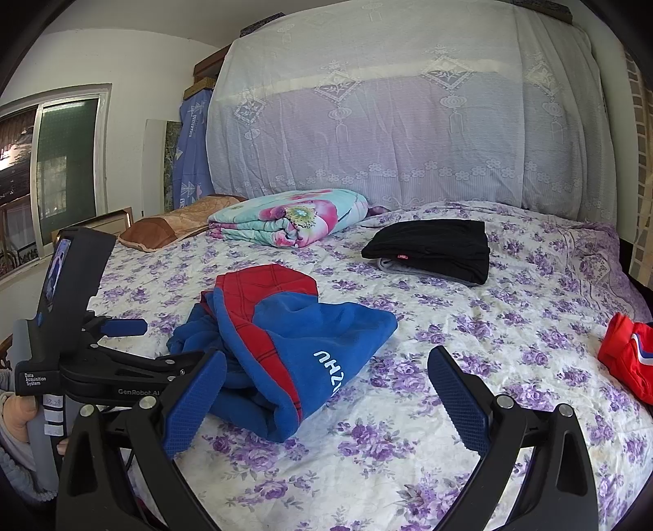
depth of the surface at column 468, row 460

0.141 metres

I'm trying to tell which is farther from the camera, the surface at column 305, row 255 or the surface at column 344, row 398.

the surface at column 305, row 255

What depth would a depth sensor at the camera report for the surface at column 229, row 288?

0.317 metres

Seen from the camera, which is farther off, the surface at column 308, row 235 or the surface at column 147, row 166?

the surface at column 147, row 166

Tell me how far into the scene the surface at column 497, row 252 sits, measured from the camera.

0.614 metres

